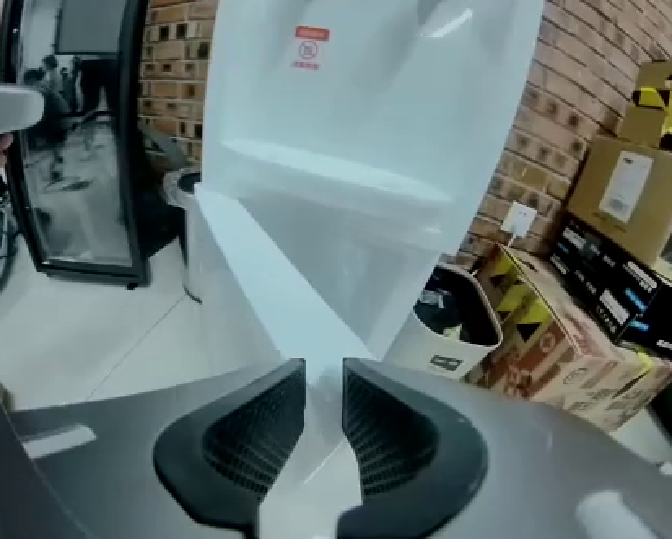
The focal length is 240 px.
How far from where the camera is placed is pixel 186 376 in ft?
1.445

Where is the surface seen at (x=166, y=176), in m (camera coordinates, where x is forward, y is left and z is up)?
(0.461, 0.386, 0.205)

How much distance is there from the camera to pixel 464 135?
0.636 feet

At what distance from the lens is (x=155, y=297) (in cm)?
55.5

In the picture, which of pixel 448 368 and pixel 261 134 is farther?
pixel 448 368

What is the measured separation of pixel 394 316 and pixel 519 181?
0.539m

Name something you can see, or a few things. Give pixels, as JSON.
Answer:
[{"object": "door", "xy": [270, 285]}]

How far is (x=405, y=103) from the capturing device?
19.7 centimetres

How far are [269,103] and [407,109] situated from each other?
14.1 cm

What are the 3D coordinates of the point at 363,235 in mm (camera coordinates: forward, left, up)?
(255, -29, 36)

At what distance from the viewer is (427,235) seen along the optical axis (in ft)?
0.780

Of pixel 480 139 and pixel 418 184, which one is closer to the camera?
pixel 480 139

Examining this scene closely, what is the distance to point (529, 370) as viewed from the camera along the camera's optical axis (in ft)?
1.318

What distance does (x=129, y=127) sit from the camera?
34.1 centimetres

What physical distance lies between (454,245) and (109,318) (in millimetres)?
723

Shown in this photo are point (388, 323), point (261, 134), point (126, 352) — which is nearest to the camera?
point (261, 134)

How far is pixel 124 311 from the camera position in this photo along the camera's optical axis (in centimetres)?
49.2

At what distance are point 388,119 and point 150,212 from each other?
0.788m
